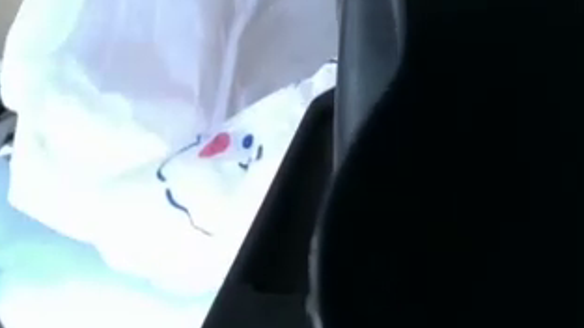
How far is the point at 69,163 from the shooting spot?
0.327 metres

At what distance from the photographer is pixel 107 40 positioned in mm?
344

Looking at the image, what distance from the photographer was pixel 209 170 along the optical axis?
221mm

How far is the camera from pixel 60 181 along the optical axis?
0.313m

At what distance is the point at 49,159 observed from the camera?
325 millimetres

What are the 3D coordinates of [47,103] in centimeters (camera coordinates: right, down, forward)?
(-12.5, -3.2, 34.1)

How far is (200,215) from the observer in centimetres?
22.7

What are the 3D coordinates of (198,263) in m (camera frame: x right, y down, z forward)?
(-0.035, 0.039, 0.251)

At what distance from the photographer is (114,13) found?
1.117 ft

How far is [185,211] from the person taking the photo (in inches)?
9.07

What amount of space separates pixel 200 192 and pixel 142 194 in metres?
0.028

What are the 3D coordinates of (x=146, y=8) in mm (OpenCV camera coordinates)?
(-77, -85, 342)

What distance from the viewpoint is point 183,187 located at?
22.8cm
